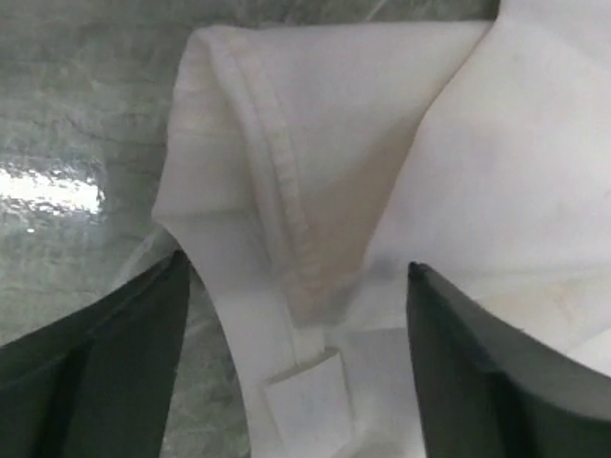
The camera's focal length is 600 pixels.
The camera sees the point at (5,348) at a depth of 9.1 cm.
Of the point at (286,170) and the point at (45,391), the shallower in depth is the point at (45,391).
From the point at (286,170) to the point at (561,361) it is 8.6 cm.
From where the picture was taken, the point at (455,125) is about 16.2 cm away.
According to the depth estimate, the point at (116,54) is 15.7 cm from the camera.
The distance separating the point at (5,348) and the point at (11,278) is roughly 9.2 cm.
